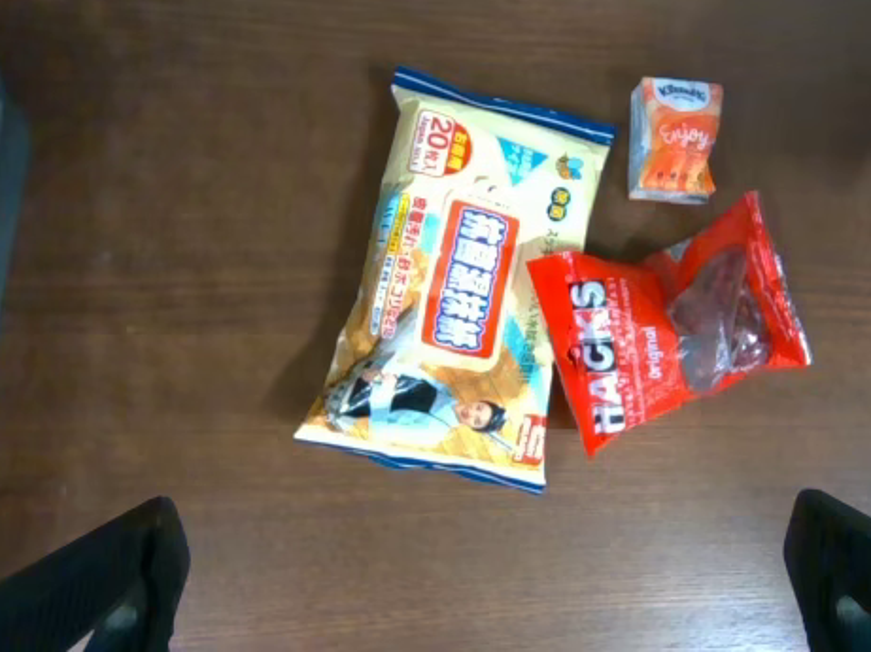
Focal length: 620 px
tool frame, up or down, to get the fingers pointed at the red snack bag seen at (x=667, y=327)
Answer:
Down.
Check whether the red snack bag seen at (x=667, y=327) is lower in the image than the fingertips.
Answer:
No.
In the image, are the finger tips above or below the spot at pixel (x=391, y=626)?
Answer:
Above.
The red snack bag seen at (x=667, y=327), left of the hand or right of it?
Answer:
Right.
